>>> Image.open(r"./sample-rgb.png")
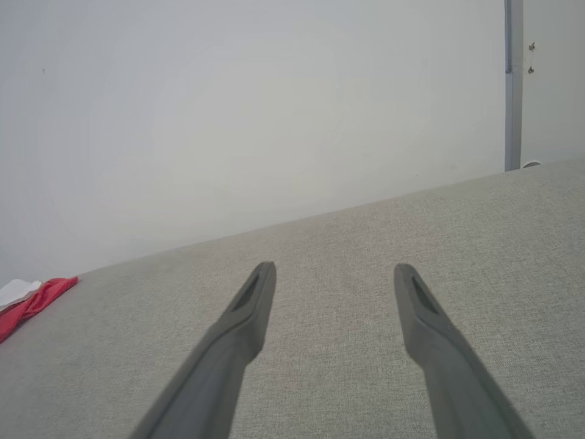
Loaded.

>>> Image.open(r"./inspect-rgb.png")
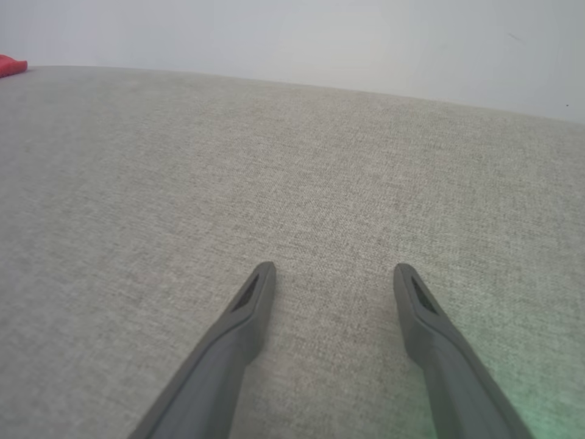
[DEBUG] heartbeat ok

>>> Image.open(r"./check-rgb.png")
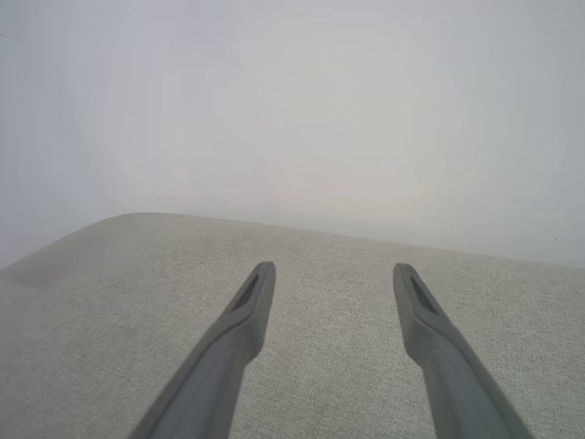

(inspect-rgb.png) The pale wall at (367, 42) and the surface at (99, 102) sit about two hundred ninety-four millimetres from each other.
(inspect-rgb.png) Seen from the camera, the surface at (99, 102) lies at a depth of two hundred fifty-two millimetres.
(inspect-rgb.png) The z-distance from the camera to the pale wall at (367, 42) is three hundred sixty-three millimetres.
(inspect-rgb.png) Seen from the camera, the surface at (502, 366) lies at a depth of eighty-one millimetres.
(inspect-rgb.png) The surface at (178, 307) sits one hundred nine millimetres from the camera.
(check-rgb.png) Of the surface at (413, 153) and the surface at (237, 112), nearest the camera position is the surface at (413, 153).
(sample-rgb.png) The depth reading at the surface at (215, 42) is four hundred ninety-seven millimetres.
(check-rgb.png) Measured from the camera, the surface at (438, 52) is three hundred eighty-three millimetres away.
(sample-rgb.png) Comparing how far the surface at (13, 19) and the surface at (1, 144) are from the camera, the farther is the surface at (1, 144).
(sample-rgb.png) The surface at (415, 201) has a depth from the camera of three hundred eighty-six millimetres.
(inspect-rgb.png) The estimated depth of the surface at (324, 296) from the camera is one hundred four millimetres.
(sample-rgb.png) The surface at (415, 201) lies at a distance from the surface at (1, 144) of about seven hundred ninety-four millimetres.
